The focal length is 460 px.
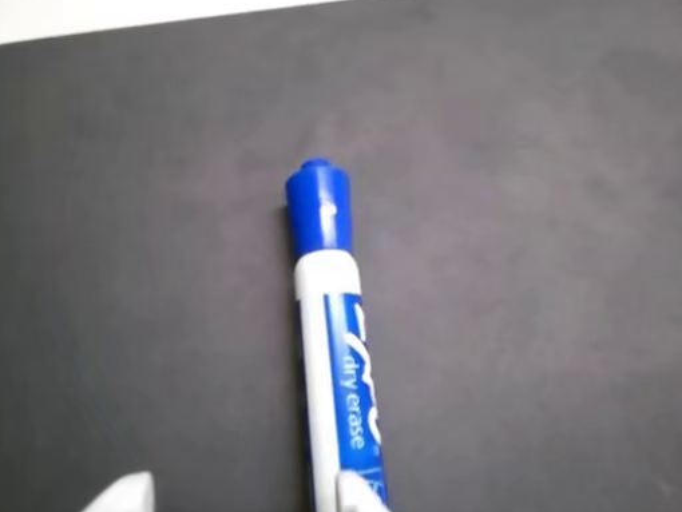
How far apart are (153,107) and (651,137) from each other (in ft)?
0.497

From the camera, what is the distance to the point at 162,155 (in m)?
0.142

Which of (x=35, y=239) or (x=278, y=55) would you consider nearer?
(x=35, y=239)

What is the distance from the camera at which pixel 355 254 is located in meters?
0.133

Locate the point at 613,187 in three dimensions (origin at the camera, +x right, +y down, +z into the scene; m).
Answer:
(0.077, -0.019, 0.140)

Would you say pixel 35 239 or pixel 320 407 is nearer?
pixel 320 407

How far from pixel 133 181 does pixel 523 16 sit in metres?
0.134

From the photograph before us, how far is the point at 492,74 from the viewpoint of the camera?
151 mm

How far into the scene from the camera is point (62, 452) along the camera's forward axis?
0.115 meters

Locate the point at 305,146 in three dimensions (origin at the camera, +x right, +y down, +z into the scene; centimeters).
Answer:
(-1.1, -3.3, 14.3)

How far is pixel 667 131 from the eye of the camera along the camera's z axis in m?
0.146

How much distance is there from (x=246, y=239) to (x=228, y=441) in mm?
56

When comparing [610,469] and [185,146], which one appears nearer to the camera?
[610,469]

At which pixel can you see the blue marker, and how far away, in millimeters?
(334, 352), 108 millimeters

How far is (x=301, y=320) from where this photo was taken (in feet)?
0.377

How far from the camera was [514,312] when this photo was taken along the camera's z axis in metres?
0.129

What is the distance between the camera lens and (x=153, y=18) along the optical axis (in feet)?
0.514
